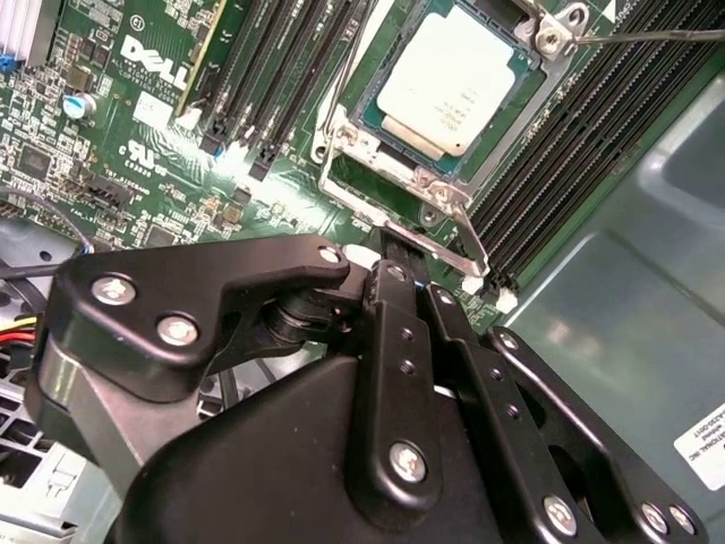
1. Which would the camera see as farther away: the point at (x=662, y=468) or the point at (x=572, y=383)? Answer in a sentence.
In terms of distance to the camera, between the point at (x=662, y=468) and the point at (x=572, y=383) the larger belongs to the point at (x=572, y=383).
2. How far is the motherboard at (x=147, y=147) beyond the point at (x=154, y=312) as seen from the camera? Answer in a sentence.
Relative to the camera, the motherboard at (x=147, y=147) is deeper than the point at (x=154, y=312) by 11.7 cm.
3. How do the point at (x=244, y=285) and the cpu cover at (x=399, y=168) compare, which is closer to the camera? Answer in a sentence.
Of the point at (x=244, y=285) and the cpu cover at (x=399, y=168), the one in front from the camera's view is the point at (x=244, y=285).
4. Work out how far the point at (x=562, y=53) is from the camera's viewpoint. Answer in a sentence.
The point at (x=562, y=53) lies at roughly 17.1 cm from the camera.
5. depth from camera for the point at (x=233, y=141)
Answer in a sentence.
Measured from the camera, the point at (x=233, y=141) is 17.2 cm away.
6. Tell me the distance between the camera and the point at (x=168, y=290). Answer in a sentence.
Relative to the camera, the point at (x=168, y=290) sits at a depth of 7.5 cm.
